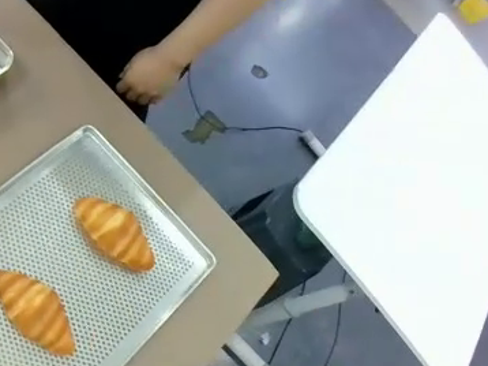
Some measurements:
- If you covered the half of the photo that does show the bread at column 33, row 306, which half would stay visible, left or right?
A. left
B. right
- B
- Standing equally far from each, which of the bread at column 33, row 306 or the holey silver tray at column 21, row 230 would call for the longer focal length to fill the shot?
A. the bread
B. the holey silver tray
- A
